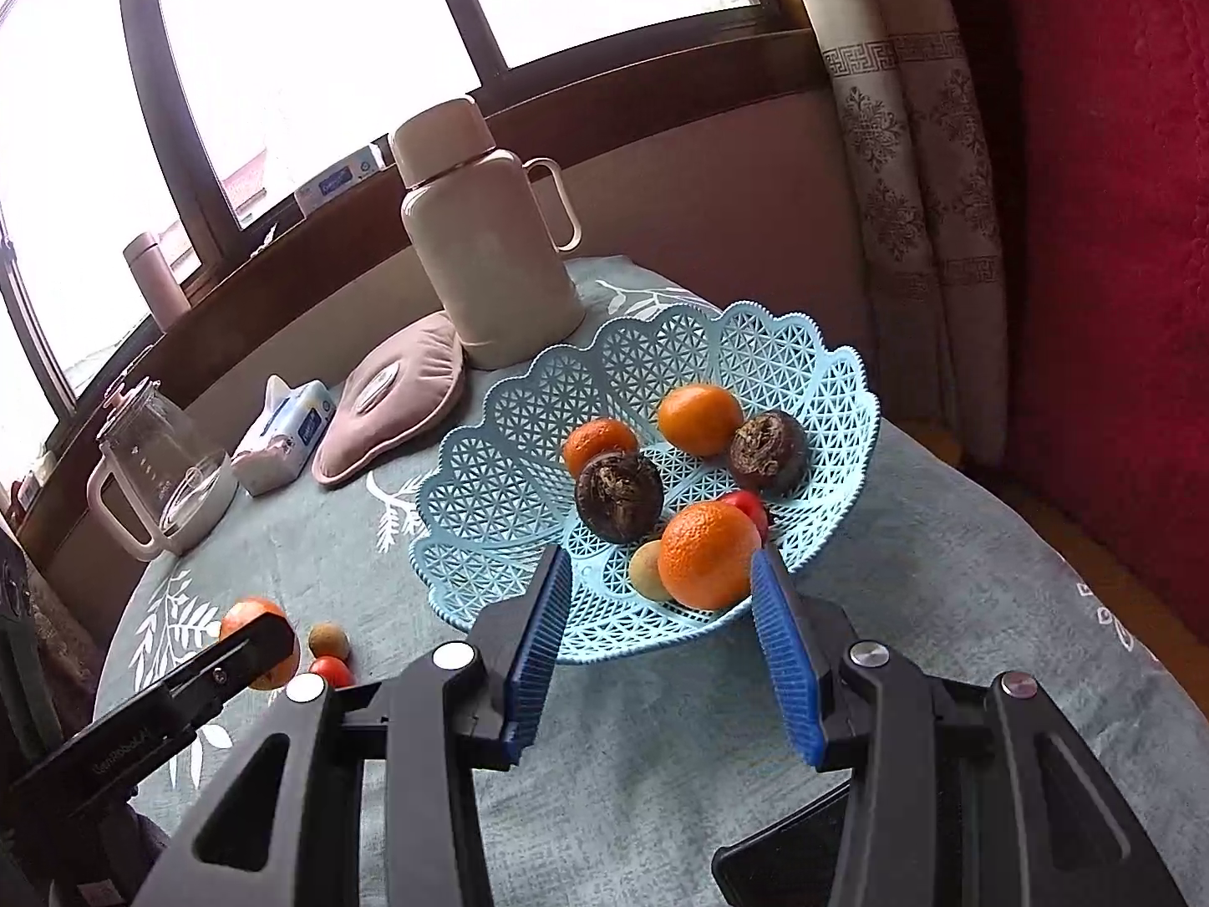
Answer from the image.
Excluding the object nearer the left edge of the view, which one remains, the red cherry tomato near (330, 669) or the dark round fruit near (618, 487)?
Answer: the dark round fruit
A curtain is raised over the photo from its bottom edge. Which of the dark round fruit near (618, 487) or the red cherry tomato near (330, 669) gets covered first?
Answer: the red cherry tomato
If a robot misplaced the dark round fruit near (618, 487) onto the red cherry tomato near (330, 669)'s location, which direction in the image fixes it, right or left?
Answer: right
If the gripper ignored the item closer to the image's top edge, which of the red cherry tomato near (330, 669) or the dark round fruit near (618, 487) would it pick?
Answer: the red cherry tomato
